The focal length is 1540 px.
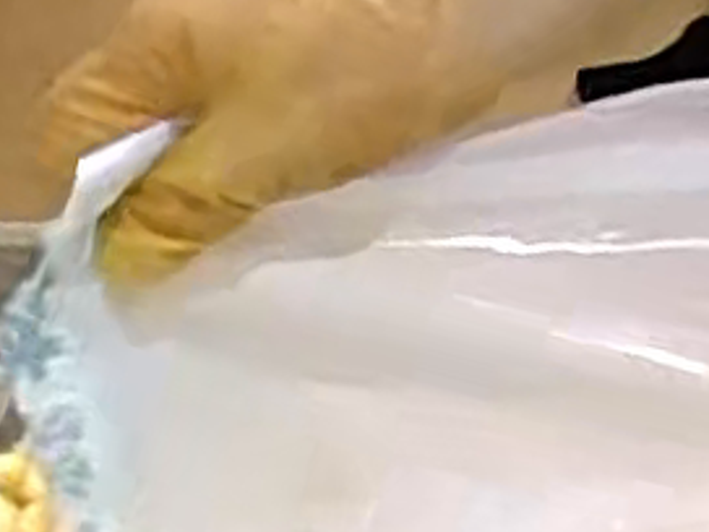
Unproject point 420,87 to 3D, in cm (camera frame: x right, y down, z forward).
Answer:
(1.5, -4.1, 35.7)

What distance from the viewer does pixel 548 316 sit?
374 mm

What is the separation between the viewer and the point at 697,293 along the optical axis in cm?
37.8

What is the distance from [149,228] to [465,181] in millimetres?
79

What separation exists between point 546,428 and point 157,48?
0.129 metres

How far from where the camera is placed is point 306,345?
39.1cm

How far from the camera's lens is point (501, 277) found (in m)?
0.378

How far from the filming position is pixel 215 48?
0.351m

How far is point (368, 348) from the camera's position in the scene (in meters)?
0.385

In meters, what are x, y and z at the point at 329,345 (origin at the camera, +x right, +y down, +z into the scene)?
(-0.006, 0.020, 0.389)

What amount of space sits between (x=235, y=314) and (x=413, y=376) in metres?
0.048

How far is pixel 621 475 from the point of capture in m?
0.369

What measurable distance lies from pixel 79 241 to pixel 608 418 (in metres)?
0.133

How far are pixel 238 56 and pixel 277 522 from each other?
119 mm

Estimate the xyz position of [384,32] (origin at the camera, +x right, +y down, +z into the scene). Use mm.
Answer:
(7, -52, 348)

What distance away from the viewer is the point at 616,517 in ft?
1.206

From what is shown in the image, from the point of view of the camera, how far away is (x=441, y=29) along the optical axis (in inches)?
13.93

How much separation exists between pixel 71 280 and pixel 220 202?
4.4cm
